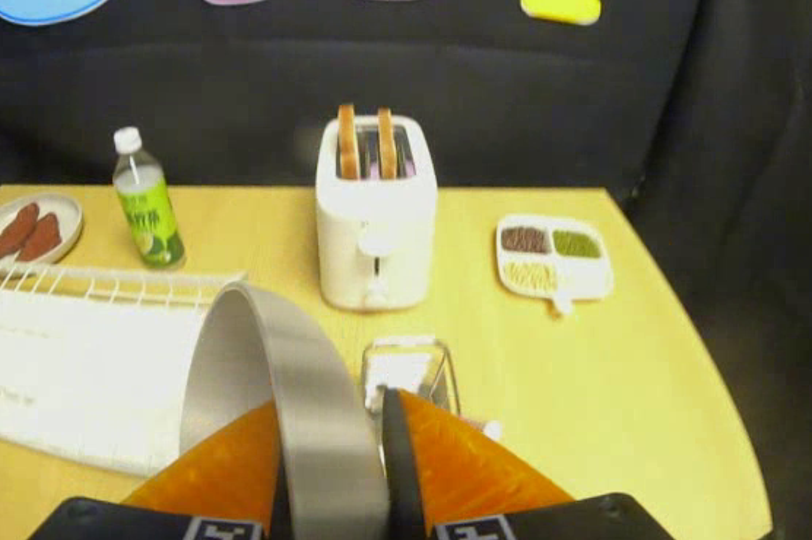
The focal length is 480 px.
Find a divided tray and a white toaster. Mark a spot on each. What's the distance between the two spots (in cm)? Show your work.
Divided tray: pixel (555, 256), depth ≈ 57.3 cm
White toaster: pixel (374, 224), depth ≈ 45.0 cm
Offset across the image ≈ 24.5 cm
Depth offset = 57.3 - 45.0 = 12.3 cm
Total distance = sqrt(offset across the image^2 + depth offset^2) = sqrt(24.5^2 + 12.3^2) = 27.4 cm
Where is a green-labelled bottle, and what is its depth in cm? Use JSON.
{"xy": [146, 202], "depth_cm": 51.1}
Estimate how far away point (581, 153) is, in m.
0.854
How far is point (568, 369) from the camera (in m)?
0.431
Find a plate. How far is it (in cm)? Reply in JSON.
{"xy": [298, 419], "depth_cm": 10.2}
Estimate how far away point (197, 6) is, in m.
0.634
